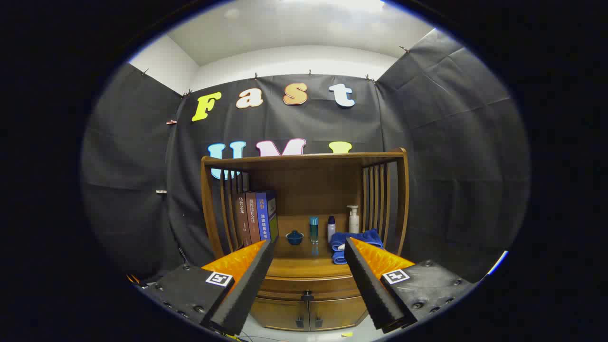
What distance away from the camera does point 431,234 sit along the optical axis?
26.38 inches

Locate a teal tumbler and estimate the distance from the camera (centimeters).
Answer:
(314, 230), 61.0 centimeters

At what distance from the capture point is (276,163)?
0.428m

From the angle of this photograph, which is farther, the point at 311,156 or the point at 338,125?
the point at 338,125

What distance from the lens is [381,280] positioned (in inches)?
2.43

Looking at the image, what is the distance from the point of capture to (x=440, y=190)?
2.193 feet

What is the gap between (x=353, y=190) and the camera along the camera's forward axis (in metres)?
0.718

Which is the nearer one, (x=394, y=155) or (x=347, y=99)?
(x=394, y=155)

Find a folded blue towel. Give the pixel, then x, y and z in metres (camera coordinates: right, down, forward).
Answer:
[371,239], at (0.219, 0.242, 0.461)

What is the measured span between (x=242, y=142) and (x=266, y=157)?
33.79 inches

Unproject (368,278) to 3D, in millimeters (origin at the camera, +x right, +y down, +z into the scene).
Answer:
(37, 70, 69)

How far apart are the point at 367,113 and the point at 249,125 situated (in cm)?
101.3

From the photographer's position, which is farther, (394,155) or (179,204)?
(179,204)

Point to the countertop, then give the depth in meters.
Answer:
(304, 268), 0.412 meters

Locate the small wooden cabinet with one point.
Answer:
(304, 311)

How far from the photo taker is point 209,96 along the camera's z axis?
1.097 meters

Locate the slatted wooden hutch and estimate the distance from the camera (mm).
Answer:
(304, 159), 384 mm

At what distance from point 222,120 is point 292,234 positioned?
3.805ft

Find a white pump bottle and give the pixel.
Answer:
(353,219)

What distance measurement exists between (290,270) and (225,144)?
109.1 centimetres

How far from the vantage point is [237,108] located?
1.124m

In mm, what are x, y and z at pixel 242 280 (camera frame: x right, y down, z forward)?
(-39, 70, 67)

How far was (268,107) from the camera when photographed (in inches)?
45.18
